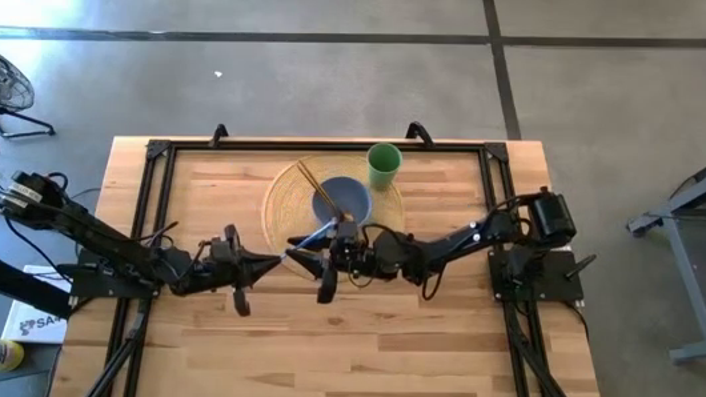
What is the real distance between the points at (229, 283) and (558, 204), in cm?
59.2
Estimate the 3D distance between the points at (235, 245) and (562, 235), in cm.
58.8
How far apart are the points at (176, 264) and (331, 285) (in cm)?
27.0
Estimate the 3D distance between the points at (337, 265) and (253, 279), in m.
0.172
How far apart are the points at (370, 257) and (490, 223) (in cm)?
21.8
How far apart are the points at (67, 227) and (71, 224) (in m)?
0.007
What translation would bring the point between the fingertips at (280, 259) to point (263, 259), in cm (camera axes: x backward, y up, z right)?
0.9, 0.1, -3.3
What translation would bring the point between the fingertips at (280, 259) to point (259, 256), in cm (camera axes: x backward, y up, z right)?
0.8, 0.6, -4.1
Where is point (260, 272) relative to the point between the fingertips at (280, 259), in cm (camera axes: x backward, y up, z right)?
0.3, -2.6, -3.9
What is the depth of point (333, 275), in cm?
74.5
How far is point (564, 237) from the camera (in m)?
0.673
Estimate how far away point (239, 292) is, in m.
0.774
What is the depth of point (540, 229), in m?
0.695
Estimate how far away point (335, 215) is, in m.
0.842
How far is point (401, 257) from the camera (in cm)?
72.1
